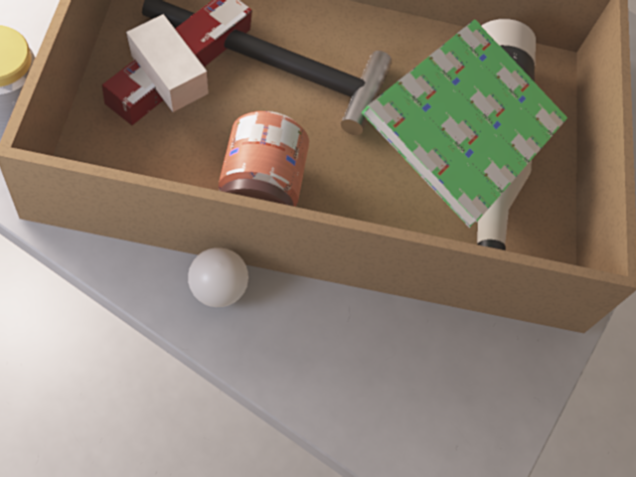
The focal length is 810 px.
* **range the hammer near (298, 65) to the book near (466, 120):** 9 in
* **the hammer near (298, 65) or the jar near (265, 158) in front:** the jar
* **farthest of pixel (390, 51) and the book near (466, 120):** pixel (390, 51)
* **distance from pixel (266, 25) to the jar near (265, 158):** 10 in
* **viewer distance to pixel (184, 25):** 37 in
